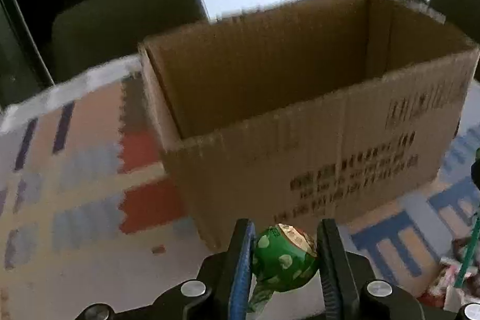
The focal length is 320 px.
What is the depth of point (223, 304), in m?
0.072
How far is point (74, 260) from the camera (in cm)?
27.1
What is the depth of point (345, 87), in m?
0.368
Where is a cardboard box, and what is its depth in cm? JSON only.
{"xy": [299, 113], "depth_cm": 16.8}
